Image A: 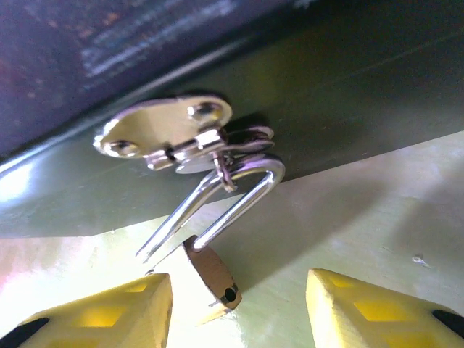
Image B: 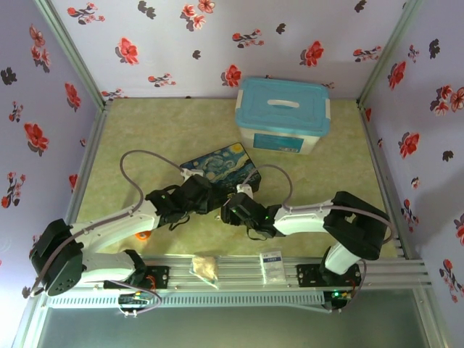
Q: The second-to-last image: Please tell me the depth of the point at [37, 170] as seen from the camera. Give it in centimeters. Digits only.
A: 6
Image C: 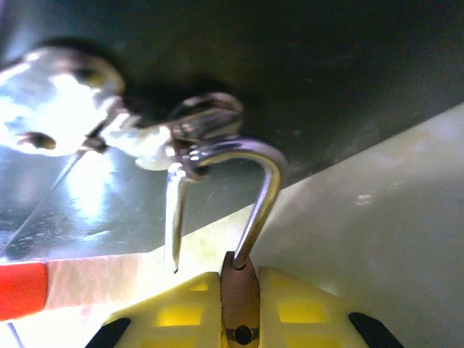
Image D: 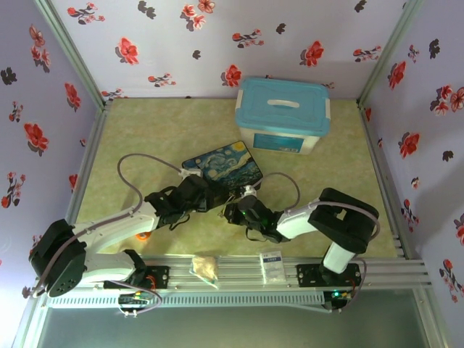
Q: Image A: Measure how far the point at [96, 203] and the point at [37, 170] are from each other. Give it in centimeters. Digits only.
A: 3
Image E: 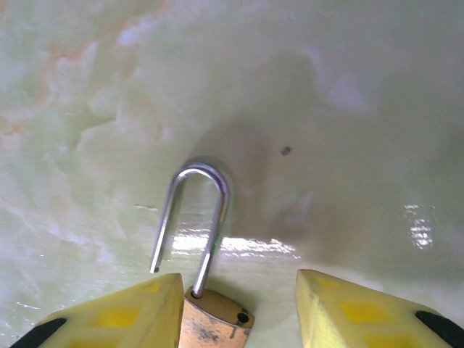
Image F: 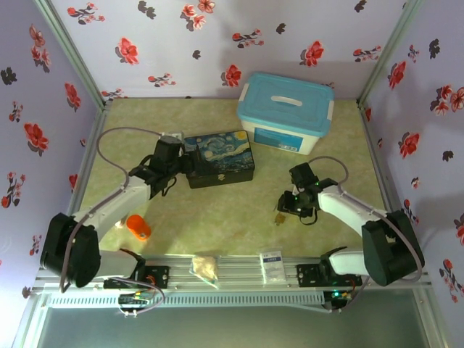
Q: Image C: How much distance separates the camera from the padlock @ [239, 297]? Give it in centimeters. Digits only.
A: 9
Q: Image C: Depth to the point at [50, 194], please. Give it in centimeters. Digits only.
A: 8
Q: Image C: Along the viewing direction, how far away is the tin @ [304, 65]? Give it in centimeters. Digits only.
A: 5
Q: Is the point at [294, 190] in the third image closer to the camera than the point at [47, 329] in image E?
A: no
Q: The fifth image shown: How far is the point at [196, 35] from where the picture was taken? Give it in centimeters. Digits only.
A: 9
